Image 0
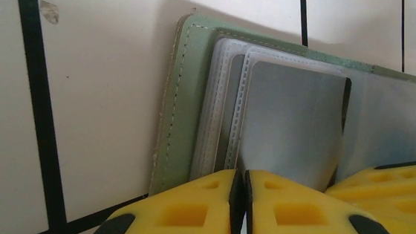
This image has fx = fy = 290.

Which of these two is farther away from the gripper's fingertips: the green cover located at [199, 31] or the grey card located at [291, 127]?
green cover
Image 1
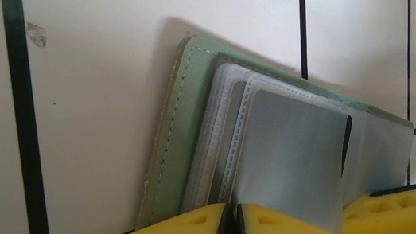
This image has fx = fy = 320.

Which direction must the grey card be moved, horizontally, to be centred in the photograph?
left
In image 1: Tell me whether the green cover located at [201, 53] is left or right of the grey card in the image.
left
